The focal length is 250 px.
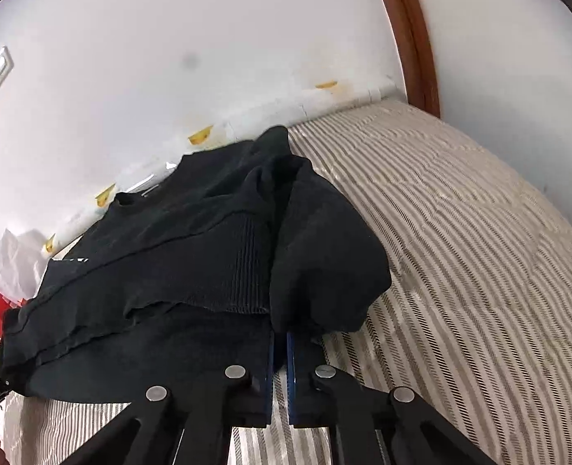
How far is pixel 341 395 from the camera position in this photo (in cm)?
6.2

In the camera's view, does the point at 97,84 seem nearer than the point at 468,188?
No

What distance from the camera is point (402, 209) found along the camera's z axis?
20.4 cm

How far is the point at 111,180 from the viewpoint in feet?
1.484

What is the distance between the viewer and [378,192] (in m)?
0.230

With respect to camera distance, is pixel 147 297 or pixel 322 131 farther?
pixel 322 131

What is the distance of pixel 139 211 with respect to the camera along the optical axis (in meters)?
0.334

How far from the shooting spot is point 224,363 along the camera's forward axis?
0.441ft

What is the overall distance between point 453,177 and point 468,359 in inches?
7.18

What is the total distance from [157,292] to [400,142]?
0.311m

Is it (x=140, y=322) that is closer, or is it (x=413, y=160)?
(x=140, y=322)

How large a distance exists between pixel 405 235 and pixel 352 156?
0.140m

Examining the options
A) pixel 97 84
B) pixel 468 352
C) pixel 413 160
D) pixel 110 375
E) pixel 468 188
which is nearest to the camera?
pixel 468 352

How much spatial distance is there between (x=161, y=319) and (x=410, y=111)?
438 millimetres

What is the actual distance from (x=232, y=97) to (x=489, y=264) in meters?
0.462

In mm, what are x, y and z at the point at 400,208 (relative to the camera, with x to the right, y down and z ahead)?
(100, -22, 207)

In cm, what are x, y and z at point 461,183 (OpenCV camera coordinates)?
(17.3, -5.3, 20.5)

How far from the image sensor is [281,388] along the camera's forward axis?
120 millimetres

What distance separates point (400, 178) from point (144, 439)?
270 millimetres

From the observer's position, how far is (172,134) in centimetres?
43.6

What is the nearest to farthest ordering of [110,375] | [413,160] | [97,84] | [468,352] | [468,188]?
[468,352], [110,375], [468,188], [413,160], [97,84]

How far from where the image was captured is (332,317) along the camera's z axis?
0.395 feet

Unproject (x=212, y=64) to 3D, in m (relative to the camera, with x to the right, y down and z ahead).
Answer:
(-0.128, -0.309, 0.375)
